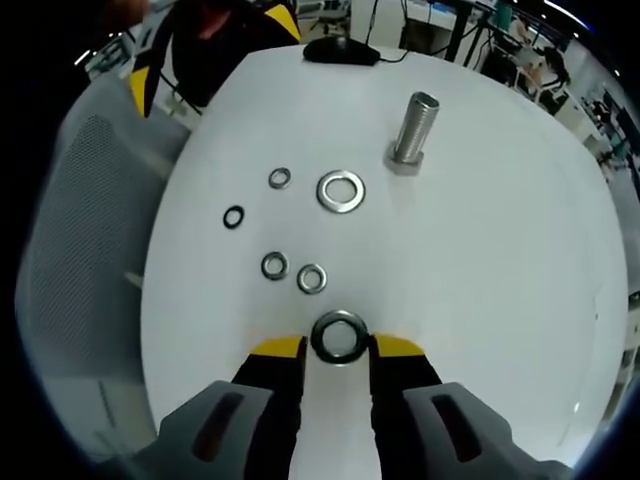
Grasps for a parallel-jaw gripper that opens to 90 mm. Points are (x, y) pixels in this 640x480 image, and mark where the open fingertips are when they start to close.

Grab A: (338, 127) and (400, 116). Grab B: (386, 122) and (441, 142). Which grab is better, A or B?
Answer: B

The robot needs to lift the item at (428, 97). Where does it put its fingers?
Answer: [[395, 138], [432, 128]]

